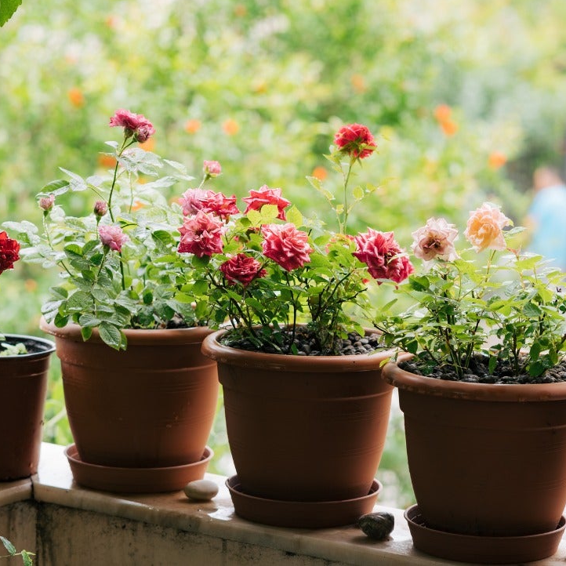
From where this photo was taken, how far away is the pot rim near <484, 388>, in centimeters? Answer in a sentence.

The distance between the lens and the pot rim near <484, 388> is 143.9 centimeters.

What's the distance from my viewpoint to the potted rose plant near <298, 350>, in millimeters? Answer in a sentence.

From where the picture was taken, the potted rose plant near <298, 350> is about 1576 millimeters away.

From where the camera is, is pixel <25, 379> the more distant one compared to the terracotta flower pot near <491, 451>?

yes

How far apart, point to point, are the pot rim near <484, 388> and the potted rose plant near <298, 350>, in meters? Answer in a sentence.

The potted rose plant near <298, 350> lies at a distance from the pot rim near <484, 388> of about 0.217 meters.

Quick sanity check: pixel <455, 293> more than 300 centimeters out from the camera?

no

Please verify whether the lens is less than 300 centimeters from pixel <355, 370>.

yes

